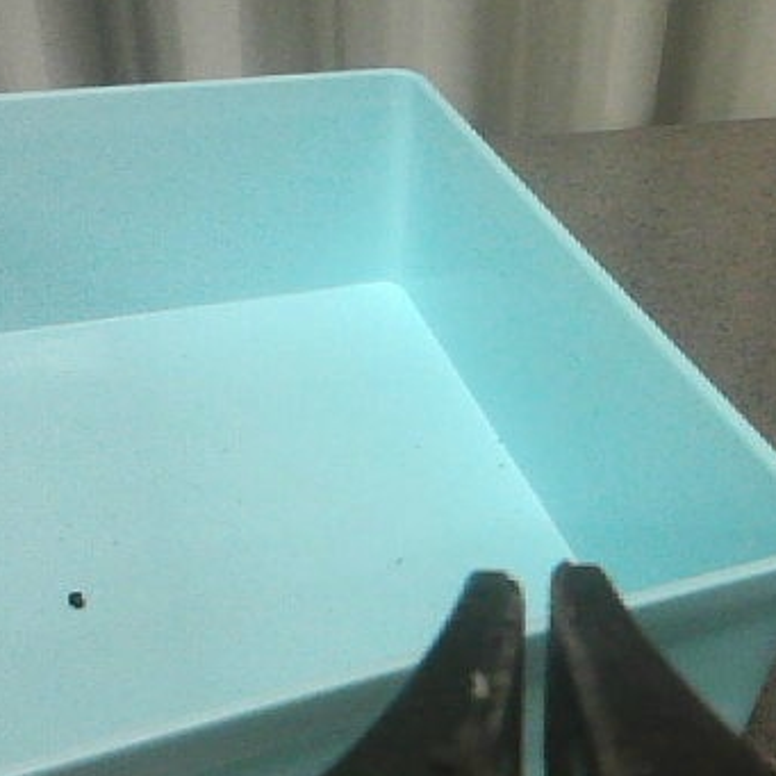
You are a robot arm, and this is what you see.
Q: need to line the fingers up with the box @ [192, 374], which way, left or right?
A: From what I can see, left.
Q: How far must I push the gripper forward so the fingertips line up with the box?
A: Approximately 33.0 centimeters.
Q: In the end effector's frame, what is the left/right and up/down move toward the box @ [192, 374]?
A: Shift 13.3 centimeters left and 8.3 centimeters down.
